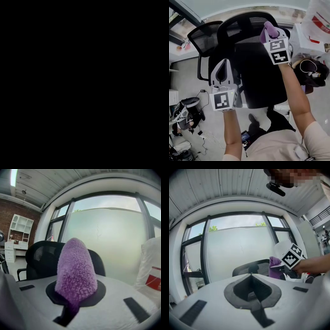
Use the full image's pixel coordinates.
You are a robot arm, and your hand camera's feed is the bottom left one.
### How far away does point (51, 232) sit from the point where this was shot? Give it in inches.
64.2 inches

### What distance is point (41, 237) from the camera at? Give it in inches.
54.9 inches

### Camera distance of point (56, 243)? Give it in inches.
7.3 inches

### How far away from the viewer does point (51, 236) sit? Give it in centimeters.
169.4 centimeters

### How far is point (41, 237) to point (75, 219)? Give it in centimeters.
139.5 centimeters

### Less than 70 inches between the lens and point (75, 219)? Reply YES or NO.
YES

